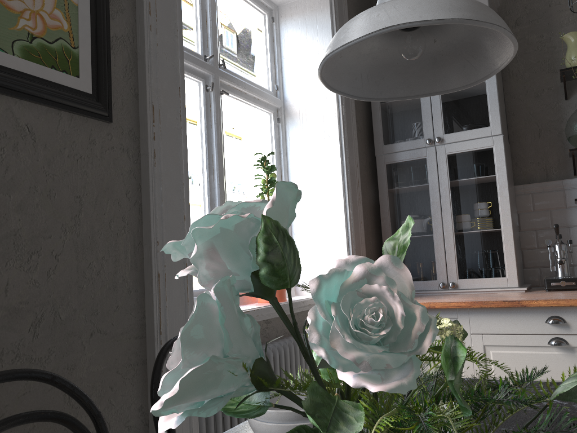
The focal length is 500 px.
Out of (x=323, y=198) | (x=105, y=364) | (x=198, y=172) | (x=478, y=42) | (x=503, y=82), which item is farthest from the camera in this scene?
(x=198, y=172)

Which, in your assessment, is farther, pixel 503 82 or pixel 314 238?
pixel 503 82

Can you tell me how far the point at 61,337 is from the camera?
1.27 metres

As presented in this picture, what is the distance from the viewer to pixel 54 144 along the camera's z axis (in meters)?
1.31

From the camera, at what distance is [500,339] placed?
2.48 m

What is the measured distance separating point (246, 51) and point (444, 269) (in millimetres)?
7592

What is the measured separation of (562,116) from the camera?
3.18 m

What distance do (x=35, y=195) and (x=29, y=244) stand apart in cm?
12

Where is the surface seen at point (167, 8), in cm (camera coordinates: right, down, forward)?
(-49, -71, 170)

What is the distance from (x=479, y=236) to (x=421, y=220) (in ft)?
1.19

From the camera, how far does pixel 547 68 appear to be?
10.6 ft

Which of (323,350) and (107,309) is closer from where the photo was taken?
(323,350)

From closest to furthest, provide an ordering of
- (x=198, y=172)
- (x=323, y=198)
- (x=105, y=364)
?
(x=105, y=364)
(x=323, y=198)
(x=198, y=172)

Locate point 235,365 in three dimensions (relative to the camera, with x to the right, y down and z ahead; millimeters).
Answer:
(-45, 89, 300)

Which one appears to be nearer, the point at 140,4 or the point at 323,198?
the point at 140,4

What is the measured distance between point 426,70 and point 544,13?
268 cm

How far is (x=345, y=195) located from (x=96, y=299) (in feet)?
5.92

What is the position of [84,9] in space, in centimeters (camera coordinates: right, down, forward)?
(-64, -59, 142)

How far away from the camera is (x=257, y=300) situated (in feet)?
8.84

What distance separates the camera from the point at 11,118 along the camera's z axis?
121 centimetres

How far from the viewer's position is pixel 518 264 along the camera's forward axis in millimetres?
2970

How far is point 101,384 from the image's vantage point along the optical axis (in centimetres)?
136

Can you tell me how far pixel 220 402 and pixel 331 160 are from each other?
8.96 ft
